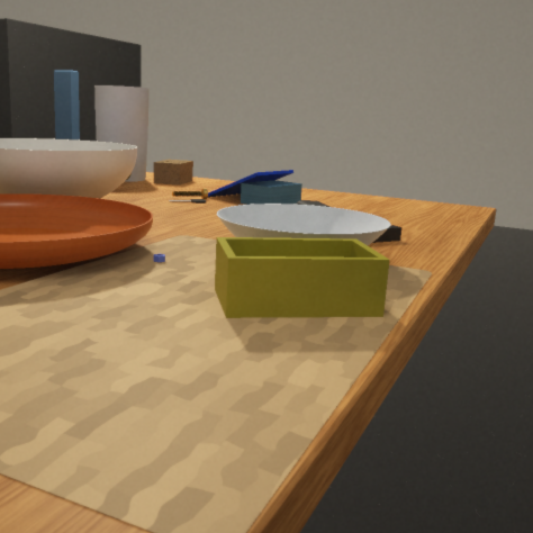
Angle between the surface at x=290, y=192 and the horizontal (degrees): 90°
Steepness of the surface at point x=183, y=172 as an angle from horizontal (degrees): 90°
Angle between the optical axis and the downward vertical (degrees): 76°
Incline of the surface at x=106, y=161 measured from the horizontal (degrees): 81°
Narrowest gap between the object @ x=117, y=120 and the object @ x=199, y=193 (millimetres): 203 millimeters
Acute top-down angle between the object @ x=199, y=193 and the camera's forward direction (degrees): 68°
